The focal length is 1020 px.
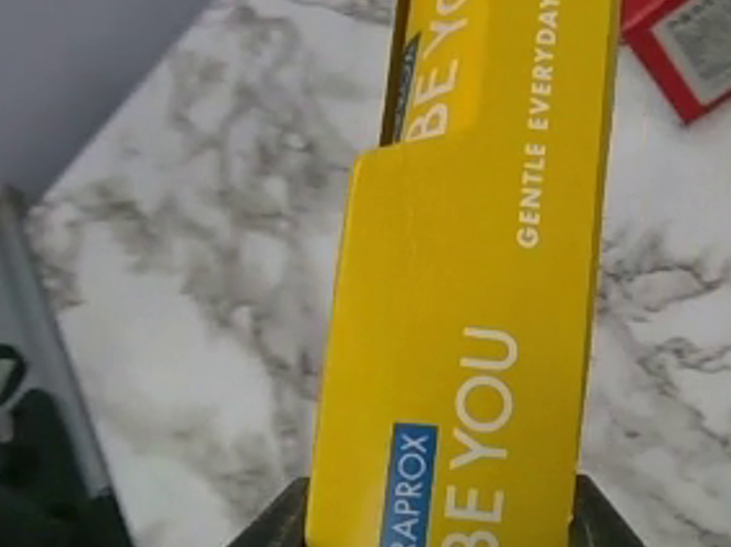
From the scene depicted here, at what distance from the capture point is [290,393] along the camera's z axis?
15.48 inches

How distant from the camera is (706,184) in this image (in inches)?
12.30

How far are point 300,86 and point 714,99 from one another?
0.751 ft

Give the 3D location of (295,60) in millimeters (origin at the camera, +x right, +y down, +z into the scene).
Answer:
(-32, -103, 511)

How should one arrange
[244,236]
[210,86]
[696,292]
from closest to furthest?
[696,292] < [244,236] < [210,86]

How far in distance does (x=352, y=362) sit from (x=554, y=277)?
0.087 feet

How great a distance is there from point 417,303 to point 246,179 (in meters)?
0.373

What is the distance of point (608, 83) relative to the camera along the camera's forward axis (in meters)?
0.131

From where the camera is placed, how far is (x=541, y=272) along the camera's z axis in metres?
0.123

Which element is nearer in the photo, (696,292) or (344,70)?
(696,292)

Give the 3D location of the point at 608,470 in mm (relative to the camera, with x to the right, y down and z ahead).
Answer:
(70, 57, 285)

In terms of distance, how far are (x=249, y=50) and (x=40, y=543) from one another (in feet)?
0.888

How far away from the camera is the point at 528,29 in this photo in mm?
134

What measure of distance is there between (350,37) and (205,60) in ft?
0.383

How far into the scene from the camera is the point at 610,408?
0.295 m

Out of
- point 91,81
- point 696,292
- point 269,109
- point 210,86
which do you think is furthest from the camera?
point 91,81

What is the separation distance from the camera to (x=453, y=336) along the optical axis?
122 millimetres

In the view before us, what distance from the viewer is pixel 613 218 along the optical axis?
33.1 cm

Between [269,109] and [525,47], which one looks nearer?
[525,47]

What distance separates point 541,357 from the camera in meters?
0.120

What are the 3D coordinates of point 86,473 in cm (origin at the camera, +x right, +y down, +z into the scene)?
(-12.1, 8.8, 45.4)

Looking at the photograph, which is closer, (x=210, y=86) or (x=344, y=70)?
(x=344, y=70)
